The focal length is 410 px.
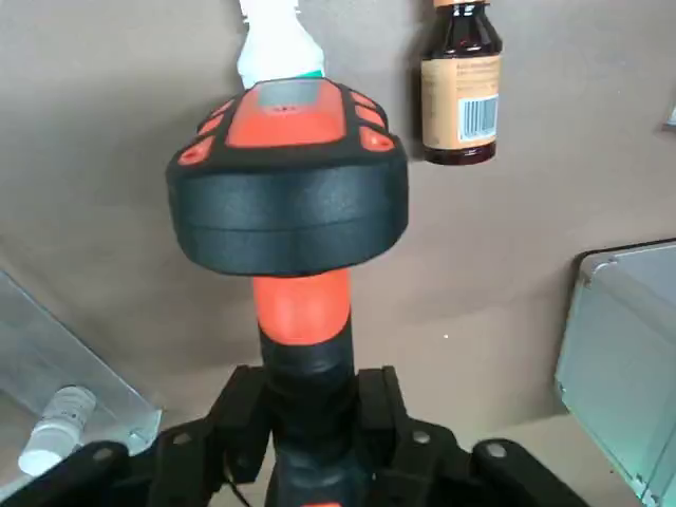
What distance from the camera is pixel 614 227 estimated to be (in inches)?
12.81

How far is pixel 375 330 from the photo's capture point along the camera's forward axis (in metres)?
0.337

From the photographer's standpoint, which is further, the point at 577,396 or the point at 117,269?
the point at 577,396

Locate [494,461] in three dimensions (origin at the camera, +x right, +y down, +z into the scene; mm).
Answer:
(34, 46, 91)

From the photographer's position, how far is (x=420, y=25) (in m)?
0.235

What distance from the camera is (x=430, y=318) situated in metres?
0.341

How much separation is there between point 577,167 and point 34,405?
0.452 meters

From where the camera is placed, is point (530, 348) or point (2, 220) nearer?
point (2, 220)

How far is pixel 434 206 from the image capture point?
0.958 feet

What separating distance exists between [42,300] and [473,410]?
1.252 ft

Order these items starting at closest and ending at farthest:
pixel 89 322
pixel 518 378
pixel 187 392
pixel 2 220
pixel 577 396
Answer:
pixel 2 220
pixel 89 322
pixel 187 392
pixel 577 396
pixel 518 378

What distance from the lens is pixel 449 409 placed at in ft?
1.309

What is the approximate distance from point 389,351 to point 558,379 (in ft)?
0.565

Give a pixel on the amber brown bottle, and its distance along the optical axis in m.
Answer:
[459, 89], 0.218 m

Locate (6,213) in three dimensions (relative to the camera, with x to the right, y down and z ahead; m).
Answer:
(-0.206, -0.027, 0.250)

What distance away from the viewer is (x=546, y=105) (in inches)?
10.59

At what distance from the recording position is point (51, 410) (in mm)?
300
